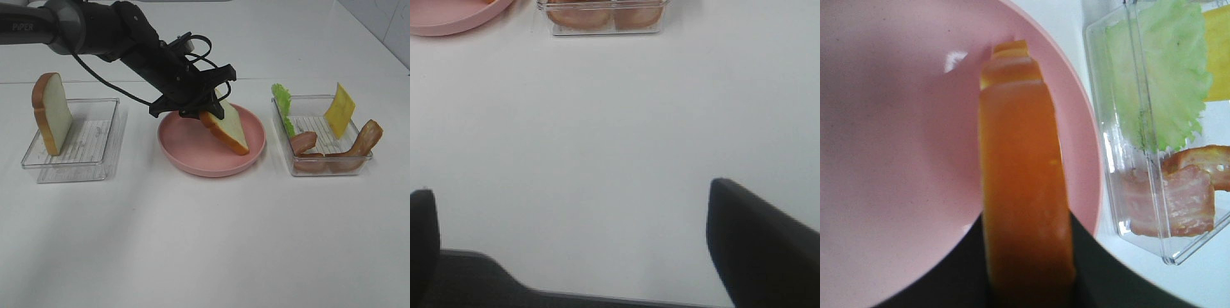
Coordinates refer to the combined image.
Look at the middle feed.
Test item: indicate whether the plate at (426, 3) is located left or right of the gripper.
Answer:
Left.
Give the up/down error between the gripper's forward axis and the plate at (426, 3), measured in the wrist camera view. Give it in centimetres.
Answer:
Up 0.6 centimeters.
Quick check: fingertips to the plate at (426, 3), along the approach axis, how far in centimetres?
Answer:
41.9 centimeters.
